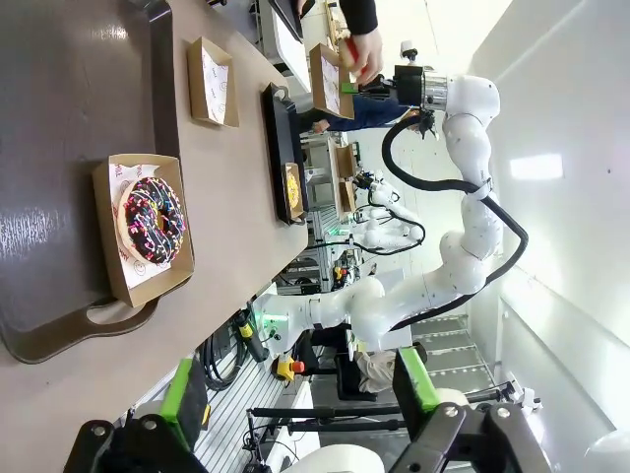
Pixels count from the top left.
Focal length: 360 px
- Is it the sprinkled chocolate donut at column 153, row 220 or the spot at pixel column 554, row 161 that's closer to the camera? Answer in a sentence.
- The sprinkled chocolate donut at column 153, row 220 is nearer.
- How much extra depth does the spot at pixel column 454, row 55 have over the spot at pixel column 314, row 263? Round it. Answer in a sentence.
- The gap is 1.2 m.
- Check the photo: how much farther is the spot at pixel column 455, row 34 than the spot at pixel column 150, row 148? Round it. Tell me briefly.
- Just about 3.2 m.
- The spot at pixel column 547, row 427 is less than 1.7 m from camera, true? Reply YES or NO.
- NO
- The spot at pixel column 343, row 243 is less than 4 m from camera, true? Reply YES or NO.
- YES
